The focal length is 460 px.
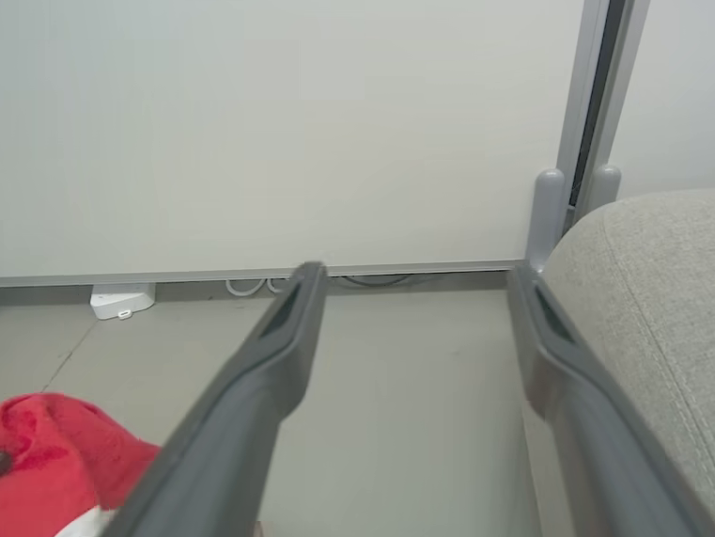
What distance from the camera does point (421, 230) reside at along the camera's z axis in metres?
0.694

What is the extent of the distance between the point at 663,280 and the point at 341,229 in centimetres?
48.7

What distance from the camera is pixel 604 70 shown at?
0.525 metres

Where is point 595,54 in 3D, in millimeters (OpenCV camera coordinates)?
(285, -259, 509)

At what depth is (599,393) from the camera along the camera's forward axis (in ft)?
0.223

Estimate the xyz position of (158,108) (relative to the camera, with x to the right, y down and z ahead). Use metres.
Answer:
(-0.249, -0.202, 0.605)

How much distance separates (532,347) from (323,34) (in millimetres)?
536

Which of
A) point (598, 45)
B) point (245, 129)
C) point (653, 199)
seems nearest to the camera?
point (653, 199)

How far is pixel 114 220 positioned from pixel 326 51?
0.412m

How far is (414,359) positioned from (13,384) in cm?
59.1

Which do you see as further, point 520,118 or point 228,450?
point 520,118

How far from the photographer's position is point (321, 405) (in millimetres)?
642

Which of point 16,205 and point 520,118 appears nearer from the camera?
point 520,118

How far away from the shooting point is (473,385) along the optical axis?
2.096 feet

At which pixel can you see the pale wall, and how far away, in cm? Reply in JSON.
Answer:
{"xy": [198, 89], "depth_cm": 58.6}

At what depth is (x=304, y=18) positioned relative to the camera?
0.520m

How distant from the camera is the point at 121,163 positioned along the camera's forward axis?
0.661 metres

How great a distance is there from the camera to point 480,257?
28.23 inches
